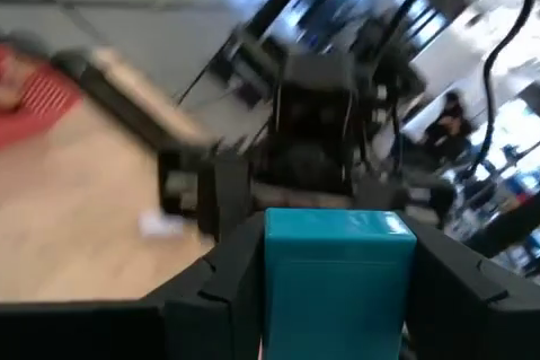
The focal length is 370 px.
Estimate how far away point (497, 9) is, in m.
3.692
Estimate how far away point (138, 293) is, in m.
0.429
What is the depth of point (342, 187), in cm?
22.5
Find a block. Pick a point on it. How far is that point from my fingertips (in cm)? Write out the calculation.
Where the fingertips would meet: pixel (327, 225), depth ≈ 11.0 cm
Block: pixel (338, 275), depth ≈ 8.5 cm
Forward = object depth - fingertip depth = 8.5 - 11.0 = -2.5 cm
Right of the fingertips ≈ 0.0 cm
Down from the fingertips ≈ 0.7 cm
Straight-line distance = √(forward² + right² + down²) = √((-2.5)² + 0.0² + 0.7²) = 2.6 cm
